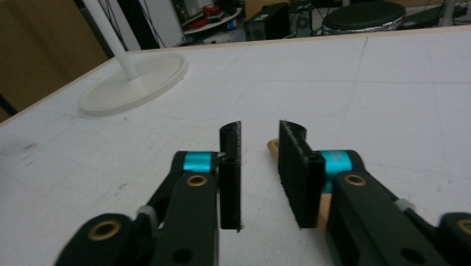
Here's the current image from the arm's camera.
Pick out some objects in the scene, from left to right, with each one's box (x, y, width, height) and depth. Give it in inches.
- brown cardboard box: [0, 0, 108, 111], 61.9 in
- white round stand base: [79, 53, 109, 63], 16.5 in
- black computer case: [244, 2, 46, 39], 67.3 in
- black round stool: [322, 1, 83, 33], 38.1 in

